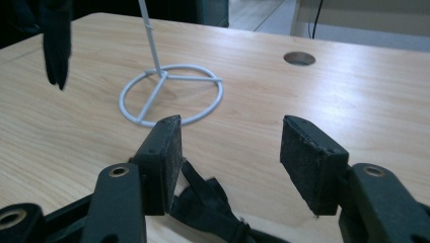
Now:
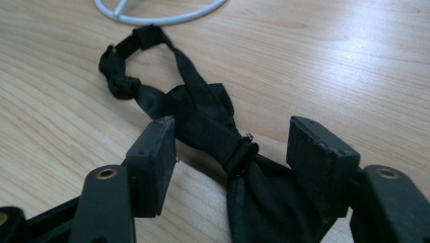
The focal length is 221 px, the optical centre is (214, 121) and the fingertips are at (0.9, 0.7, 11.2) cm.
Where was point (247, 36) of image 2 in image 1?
[237, 134]
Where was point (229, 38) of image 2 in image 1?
[223, 136]
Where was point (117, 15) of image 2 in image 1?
[139, 121]
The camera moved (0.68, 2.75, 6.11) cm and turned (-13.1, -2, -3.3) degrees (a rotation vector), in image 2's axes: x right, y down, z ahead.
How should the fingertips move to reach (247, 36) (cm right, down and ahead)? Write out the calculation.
Match in image 1: (237, 134)
Lens distortion: small
Corrected for the turn = (237, 134) rotated by (13.1, 2, 3.3) degrees = (246, 85)
Disparity in y = 85 − 36 = 49 px
Pixels from centre = 85 − 121 = -36 px
Depth = (focal length × move down − pixels from centre × move ahead) ÷ disparity = (221 × 2.75 − (-36) × 6.11) ÷ 49 = (607.75 − (-219.96)) ÷ 49 = 827.71 ÷ 49 = 16.9 cm
Right of the camera = (x − centre x) × depth ÷ focal length = (247 − 214) × 16.9 ÷ 221 = 2.5 cm
Down from the camera = (y − centre y) × depth ÷ focal length = (36 − 121) × 16.9 ÷ 221 = -6.5 cm
Offset = (right, down, depth) − fingertips = (2.5, -6.5, 16.9) − (0.9, 0.7, 11.2) = (1.6, -7.2, 5.7) cm
If I closed now, would that point be between the fingertips? no
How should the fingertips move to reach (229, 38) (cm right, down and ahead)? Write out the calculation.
Match in image 1: (223, 136)
Lens distortion: small
Corrected for the turn = (223, 136) rotated by (13.1, 2, 3.3) degrees = (231, 86)
Disparity in y = 86 − 38 = 48 px
Pixels from centre = 86 − 121 = -35 px
Depth = (focal length × move down − pixels from centre × move ahead) ÷ disparity = (221 × 2.75 − (-35) × 6.11) ÷ 48 = (607.75 − (-213.85)) ÷ 48 = 821.6 ÷ 48 = 17.1 cm
Right of the camera = (x − centre x) × depth ÷ focal length = (229 − 214) × 17.1 ÷ 221 = 1.2 cm
Down from the camera = (y − centre y) × depth ÷ focal length = (38 − 121) × 17.1 ÷ 221 = -6.4 cm
Offset = (right, down, depth) − fingertips = (1.2, -6.4, 17.1) − (0.9, 0.7, 11.2) = (0.3, -7.1, 5.9) cm
If I closed now, would that point be between the fingertips? no
